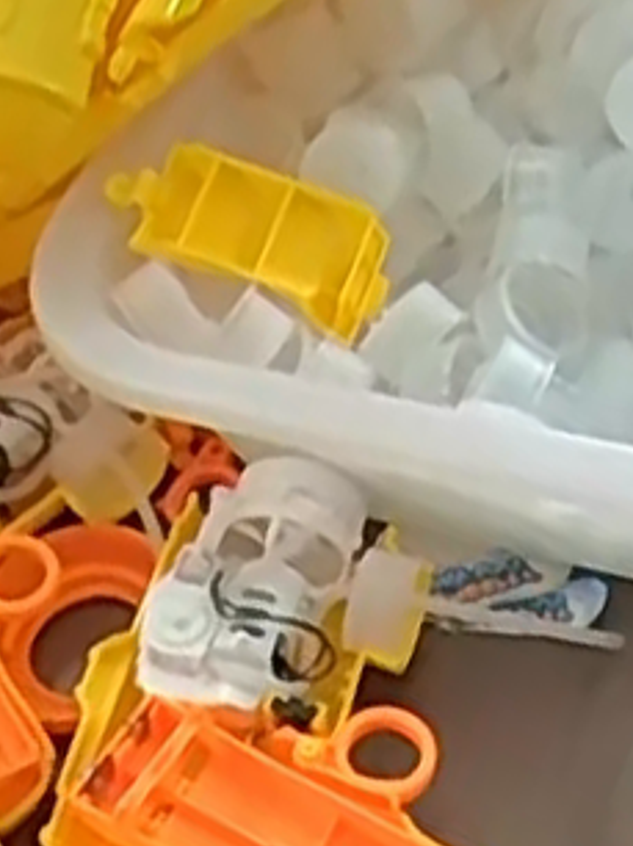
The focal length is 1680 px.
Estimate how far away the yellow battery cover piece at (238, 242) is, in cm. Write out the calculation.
Opposite edges: (111, 181), (385, 303)
Actual size ≈ 8.0 cm
Size in the image = √((385 - 111)² + (303 - 181)²) = 300 px
Distance = focal length · actual size / size in the image = 1680 · 8.0 / 300 = 44.8 cm
